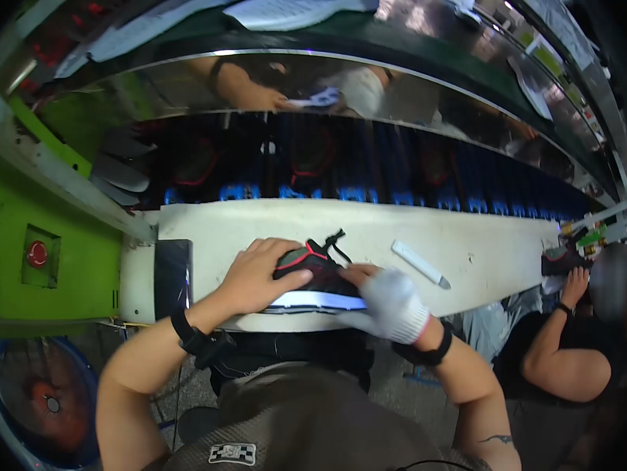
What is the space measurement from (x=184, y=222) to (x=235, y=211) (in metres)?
0.107

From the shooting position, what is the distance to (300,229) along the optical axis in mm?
454

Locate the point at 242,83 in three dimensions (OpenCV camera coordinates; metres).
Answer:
(-0.143, -0.306, 0.403)

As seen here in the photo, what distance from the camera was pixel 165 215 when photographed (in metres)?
0.418

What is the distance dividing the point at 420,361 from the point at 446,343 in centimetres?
5.0

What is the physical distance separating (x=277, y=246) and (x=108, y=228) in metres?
0.397

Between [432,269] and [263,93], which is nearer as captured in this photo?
[263,93]

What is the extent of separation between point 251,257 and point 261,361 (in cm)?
28.2

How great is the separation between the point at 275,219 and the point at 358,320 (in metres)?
0.241

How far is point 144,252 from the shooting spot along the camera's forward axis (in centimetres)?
39.4

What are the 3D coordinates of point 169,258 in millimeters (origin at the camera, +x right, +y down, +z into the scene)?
(-431, 71, 627)

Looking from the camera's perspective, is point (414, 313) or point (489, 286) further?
point (489, 286)

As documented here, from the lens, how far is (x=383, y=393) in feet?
3.750

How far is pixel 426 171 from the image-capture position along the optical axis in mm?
541

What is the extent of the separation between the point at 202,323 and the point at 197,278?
15.2 cm

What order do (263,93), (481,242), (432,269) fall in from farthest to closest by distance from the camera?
(481,242)
(432,269)
(263,93)

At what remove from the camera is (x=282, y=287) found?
0.321 metres

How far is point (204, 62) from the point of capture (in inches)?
15.04

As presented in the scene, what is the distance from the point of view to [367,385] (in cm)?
51.7

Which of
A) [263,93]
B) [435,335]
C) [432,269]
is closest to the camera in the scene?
[435,335]

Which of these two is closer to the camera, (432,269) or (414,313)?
(414,313)

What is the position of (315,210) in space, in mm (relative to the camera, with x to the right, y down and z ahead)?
(3, -49, 473)

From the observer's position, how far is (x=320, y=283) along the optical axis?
353 mm
